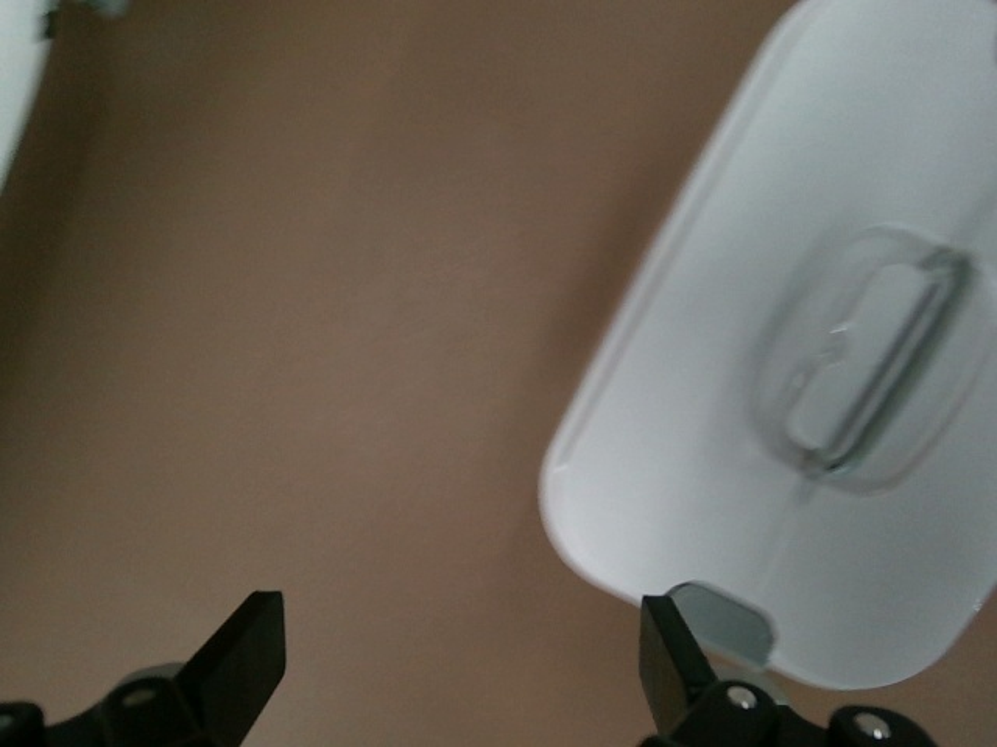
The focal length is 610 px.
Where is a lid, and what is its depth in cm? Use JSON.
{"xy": [776, 439], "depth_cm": 30.4}
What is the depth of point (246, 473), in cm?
46.3
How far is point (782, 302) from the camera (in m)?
0.292
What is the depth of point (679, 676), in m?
0.114
